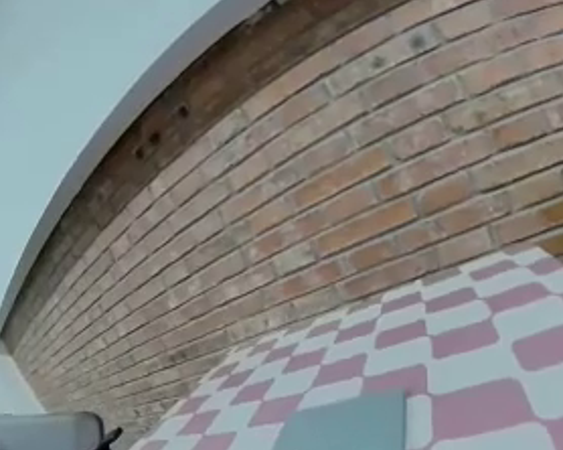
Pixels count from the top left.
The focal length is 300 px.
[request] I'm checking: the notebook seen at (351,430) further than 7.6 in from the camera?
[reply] yes
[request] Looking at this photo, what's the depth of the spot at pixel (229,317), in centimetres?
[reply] The depth is 83.0 cm.
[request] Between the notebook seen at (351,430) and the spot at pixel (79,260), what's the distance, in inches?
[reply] Just about 47.3 in.
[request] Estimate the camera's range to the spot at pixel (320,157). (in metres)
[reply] About 0.659 m.
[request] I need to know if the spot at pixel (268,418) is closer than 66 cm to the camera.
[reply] yes
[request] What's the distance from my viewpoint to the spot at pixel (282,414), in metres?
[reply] It's roughly 0.355 m from the lens.
